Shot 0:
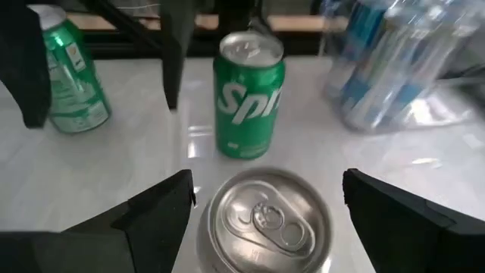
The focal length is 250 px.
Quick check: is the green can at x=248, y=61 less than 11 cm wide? Yes
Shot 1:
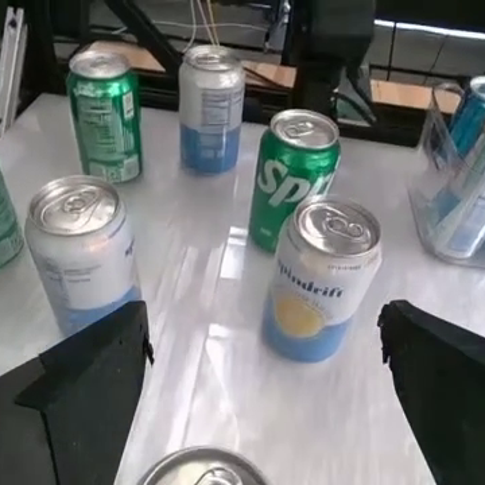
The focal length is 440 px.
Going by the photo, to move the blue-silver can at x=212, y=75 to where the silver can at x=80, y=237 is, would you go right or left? Left
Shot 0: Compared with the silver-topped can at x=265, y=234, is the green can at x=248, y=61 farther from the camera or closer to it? Farther
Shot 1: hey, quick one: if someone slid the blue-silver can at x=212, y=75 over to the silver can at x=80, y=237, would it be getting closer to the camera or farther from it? Closer
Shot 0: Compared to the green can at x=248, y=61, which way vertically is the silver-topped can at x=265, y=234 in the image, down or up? Down
